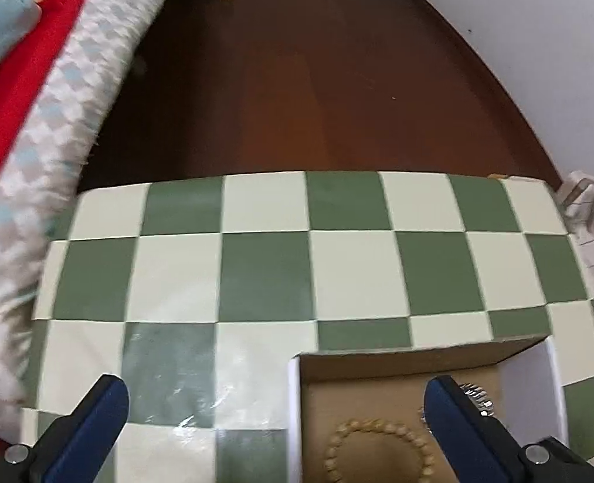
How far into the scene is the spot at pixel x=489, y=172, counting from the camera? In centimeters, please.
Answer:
100.4 centimeters
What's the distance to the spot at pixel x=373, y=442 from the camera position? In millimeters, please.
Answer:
222 millimeters
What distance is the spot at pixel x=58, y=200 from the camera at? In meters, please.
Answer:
0.354 meters
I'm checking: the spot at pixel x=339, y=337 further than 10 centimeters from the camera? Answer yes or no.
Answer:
Yes
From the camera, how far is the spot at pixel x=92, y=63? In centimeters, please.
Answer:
46.7 centimeters
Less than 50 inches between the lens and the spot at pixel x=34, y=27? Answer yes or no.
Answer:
Yes
